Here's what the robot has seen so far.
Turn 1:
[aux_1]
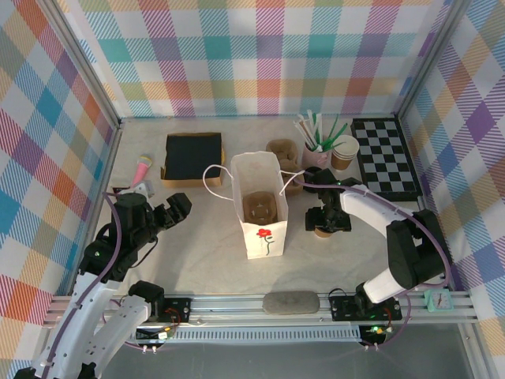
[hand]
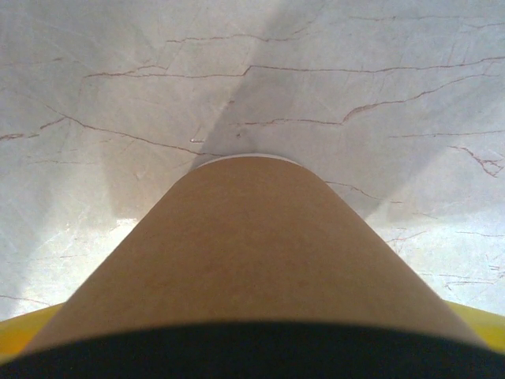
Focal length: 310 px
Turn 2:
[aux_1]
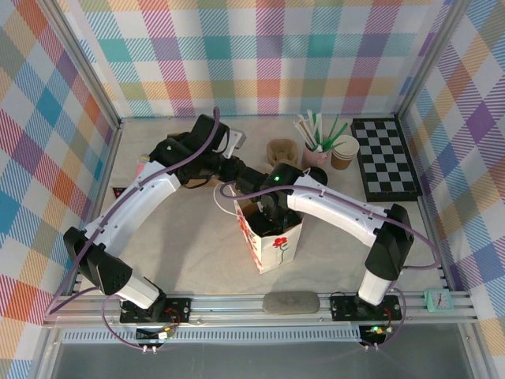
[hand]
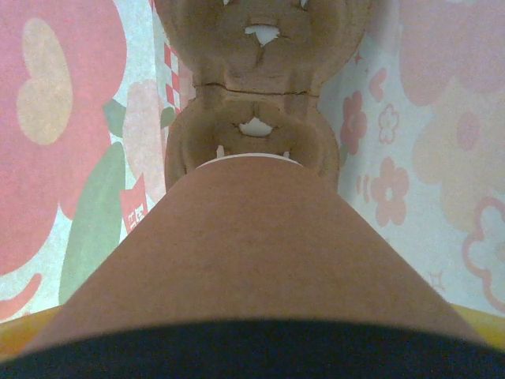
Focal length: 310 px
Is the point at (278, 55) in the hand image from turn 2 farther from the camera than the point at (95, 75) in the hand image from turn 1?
yes
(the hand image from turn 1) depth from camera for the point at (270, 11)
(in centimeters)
8.9
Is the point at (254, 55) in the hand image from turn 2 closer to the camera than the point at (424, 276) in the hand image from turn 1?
no
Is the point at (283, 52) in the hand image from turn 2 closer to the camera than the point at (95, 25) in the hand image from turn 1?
no
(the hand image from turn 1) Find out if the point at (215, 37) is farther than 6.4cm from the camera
yes
